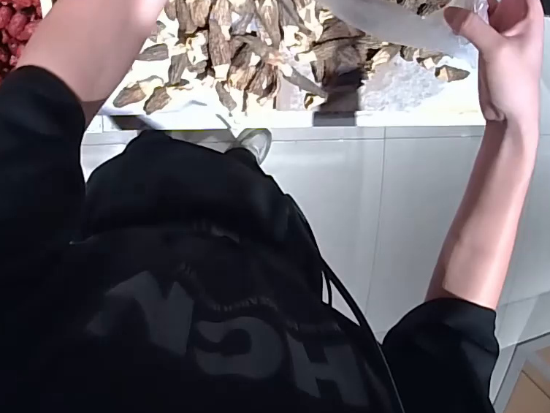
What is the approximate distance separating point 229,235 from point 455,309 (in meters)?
0.238

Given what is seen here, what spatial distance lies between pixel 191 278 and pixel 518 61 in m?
0.283

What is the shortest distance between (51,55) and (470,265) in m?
0.380

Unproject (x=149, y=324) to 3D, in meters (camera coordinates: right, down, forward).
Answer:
(-0.066, 0.066, 0.231)

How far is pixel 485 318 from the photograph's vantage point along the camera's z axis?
0.384m

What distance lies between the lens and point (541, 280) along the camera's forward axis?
2.038m

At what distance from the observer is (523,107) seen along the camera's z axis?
0.297 metres

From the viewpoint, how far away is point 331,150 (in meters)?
1.546

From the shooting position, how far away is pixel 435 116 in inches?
26.42

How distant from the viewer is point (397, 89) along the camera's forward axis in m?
0.621

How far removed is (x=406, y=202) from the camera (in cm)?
165.1

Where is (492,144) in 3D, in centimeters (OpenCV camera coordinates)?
(18.3, -4.4, 33.7)

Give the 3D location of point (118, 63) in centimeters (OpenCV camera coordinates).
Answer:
(-11.2, -10.4, 29.9)

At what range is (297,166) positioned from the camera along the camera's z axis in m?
1.564

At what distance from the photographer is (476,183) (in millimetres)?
360
